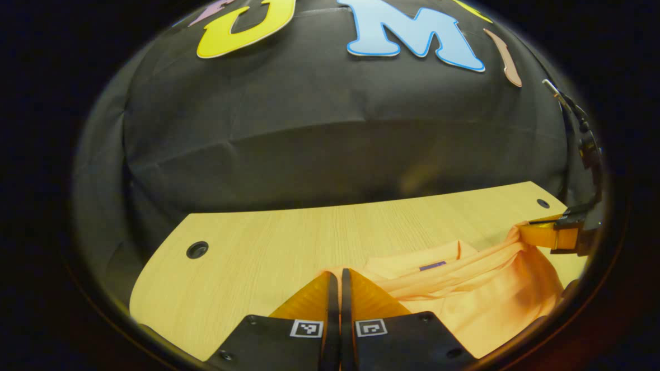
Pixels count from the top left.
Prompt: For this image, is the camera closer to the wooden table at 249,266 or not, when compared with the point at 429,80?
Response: Yes

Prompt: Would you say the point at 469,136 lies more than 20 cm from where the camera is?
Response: Yes

